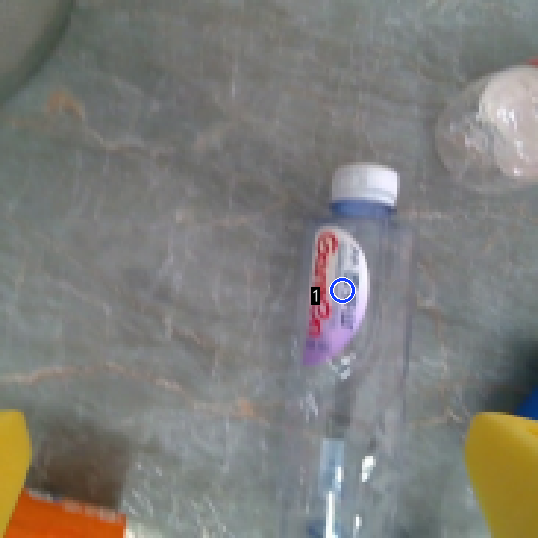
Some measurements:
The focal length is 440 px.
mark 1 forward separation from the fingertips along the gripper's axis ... 100 millimetres
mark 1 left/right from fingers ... 41 millimetres to the right
